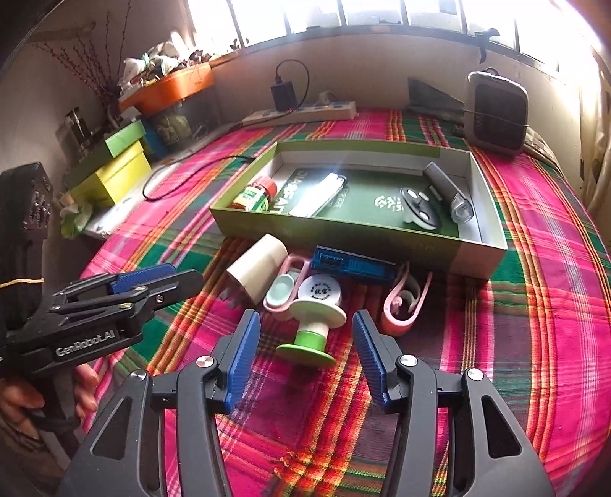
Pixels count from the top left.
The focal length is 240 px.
Of the spot at pixel (127, 138) and the spot at pixel (273, 75), the one with the larger depth is the spot at pixel (273, 75).
Seen from the camera, the spot at pixel (334, 113) lies further off than the spot at pixel (240, 431) by about 0.298 meters.
Straight-line distance, the spot at pixel (436, 88) to the spot at pixel (240, 431): 0.592 meters.
Of the spot at pixel (212, 116) and the spot at pixel (338, 298), the one with the larger depth is the spot at pixel (212, 116).
The real-world distance between the spot at pixel (338, 298) and the spot at pixel (273, 75) is approximately 0.594 meters.
Along the camera's viewing axis, the spot at pixel (436, 88) is 0.334 meters out.
